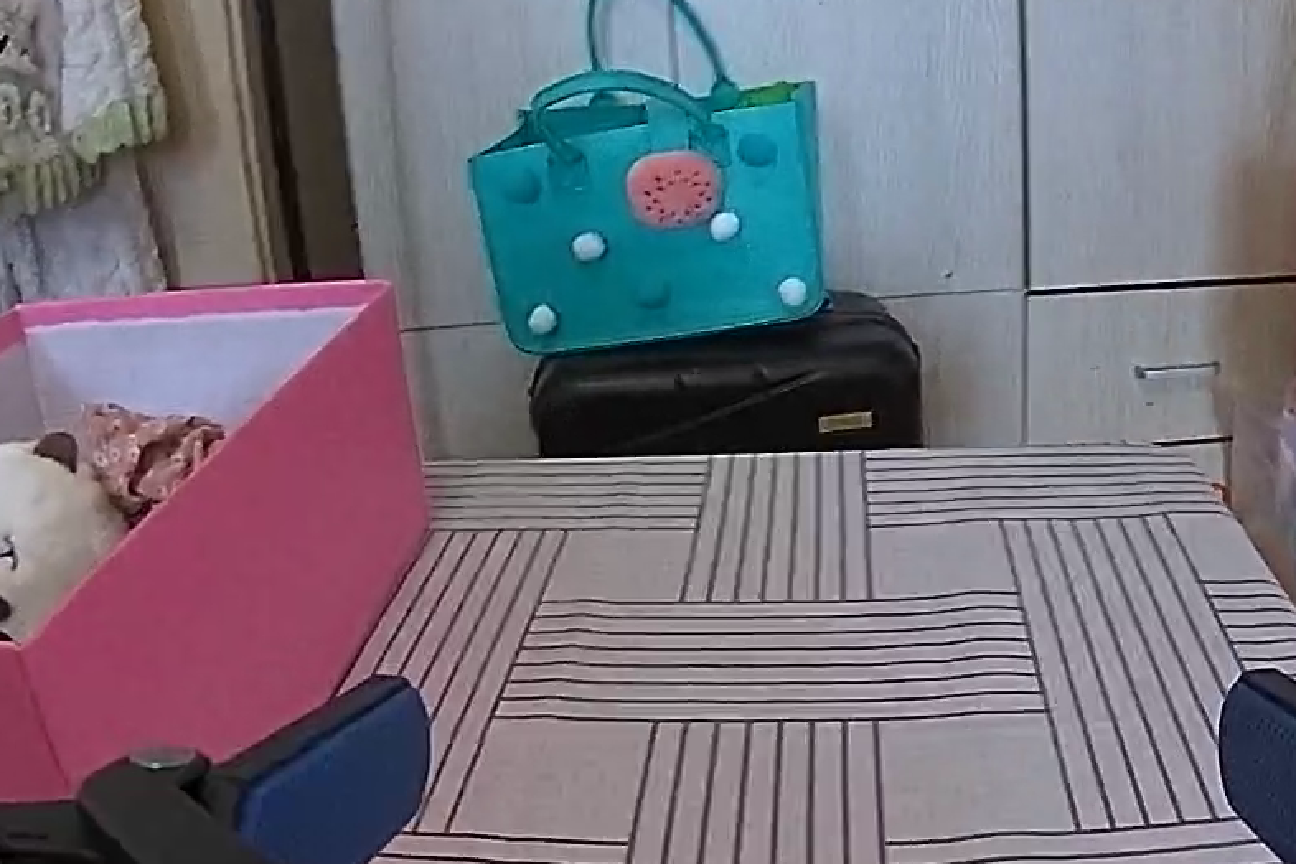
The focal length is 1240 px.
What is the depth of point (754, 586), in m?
0.47
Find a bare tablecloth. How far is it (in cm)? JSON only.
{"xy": [818, 668], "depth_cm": 41.7}
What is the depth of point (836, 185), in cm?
125.3
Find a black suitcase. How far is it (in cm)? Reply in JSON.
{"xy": [726, 386], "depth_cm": 108.5}
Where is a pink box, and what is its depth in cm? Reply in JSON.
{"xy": [208, 571], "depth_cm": 31.3}
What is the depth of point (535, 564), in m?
0.49
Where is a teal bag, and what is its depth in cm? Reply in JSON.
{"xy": [653, 223], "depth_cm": 105.6}
